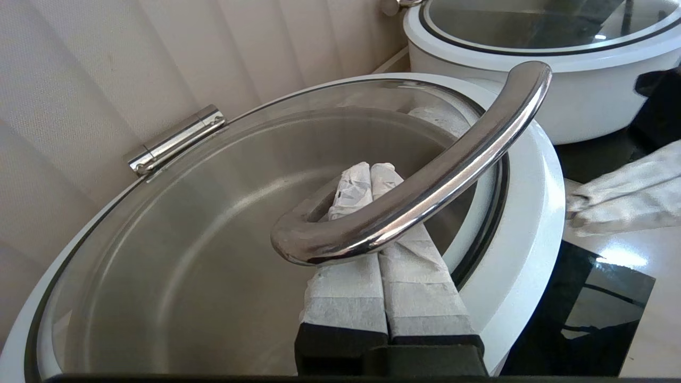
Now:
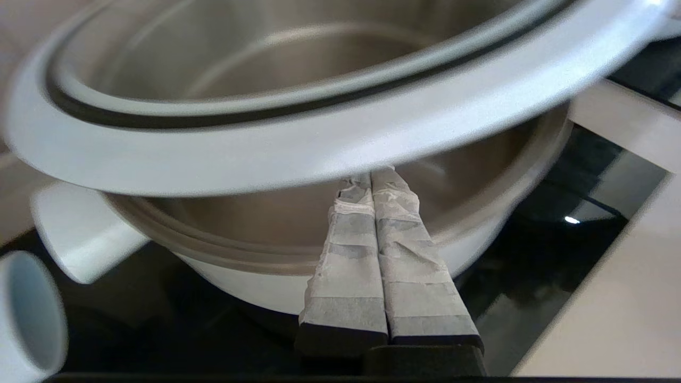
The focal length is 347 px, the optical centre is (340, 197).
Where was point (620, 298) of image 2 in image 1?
out of view
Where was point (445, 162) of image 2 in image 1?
hidden
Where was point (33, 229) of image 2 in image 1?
out of view
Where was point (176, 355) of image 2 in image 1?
out of view
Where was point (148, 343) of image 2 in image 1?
out of view
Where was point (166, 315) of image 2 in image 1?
out of view
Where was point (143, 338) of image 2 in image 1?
out of view
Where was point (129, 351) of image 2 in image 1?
out of view
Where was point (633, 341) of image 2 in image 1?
out of view
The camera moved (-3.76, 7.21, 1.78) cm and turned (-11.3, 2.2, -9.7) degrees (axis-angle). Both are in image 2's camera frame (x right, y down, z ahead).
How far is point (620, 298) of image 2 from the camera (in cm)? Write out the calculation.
Same point in image 1: out of view, so can't triangulate
Depth ~ 24.6 cm
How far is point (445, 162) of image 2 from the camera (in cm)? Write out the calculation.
Same point in image 1: hidden, so can't triangulate
Depth ~ 29.7 cm
